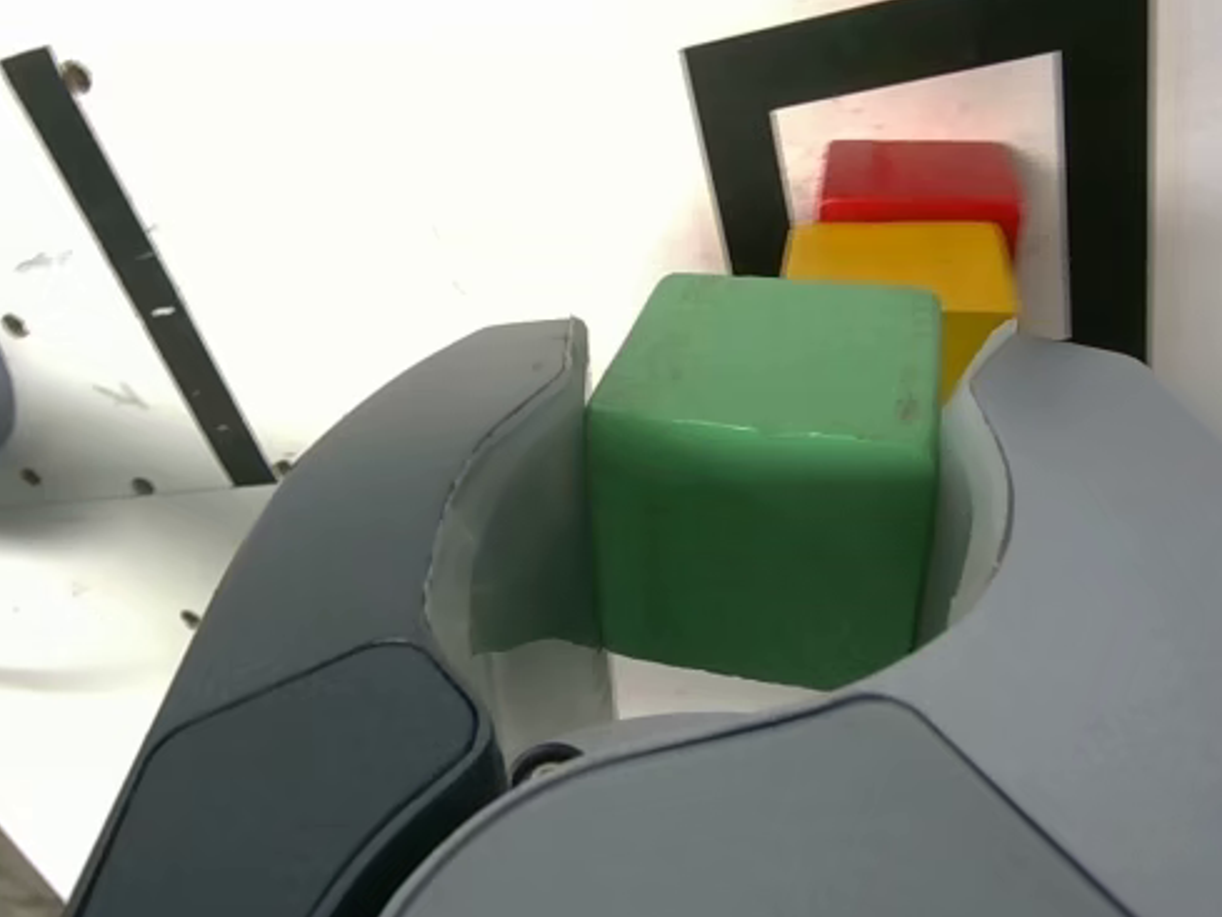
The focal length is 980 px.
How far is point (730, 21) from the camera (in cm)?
22.0
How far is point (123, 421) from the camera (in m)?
0.339
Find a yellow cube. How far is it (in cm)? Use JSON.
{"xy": [908, 266], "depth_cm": 18.3}
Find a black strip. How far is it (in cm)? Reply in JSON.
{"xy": [131, 256], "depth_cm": 29.9}
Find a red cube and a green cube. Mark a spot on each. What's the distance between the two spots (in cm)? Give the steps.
Red cube: at (923, 176), depth ≈ 20.7 cm
Green cube: at (773, 475), depth ≈ 10.5 cm
Difference across the image ≈ 7.8 cm
Depth difference = 20.7 − 10.5 = 10.2 cm
Straight-line distance = √(difference across the image² + depth difference²) = √(7.8² + 10.2²) = 12.8 cm
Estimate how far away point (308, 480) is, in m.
0.092
